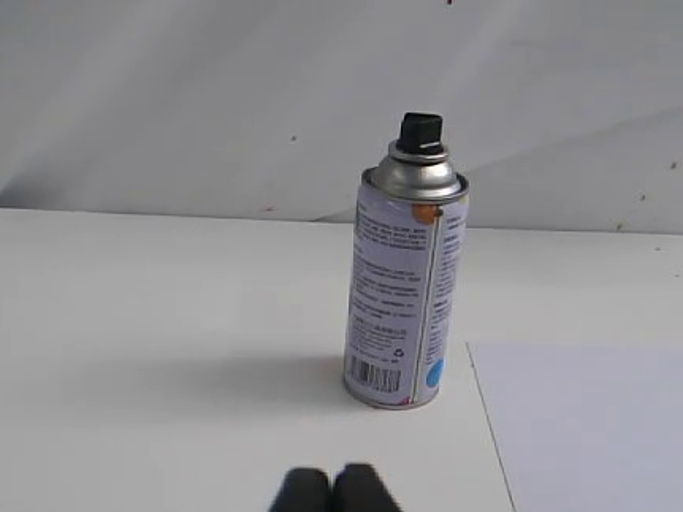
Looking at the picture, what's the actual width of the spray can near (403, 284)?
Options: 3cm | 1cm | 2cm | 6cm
6cm
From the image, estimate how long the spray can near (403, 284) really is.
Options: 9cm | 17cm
17cm
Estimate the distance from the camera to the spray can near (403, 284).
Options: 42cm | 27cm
42cm
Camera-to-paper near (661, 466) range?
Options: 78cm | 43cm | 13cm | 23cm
43cm
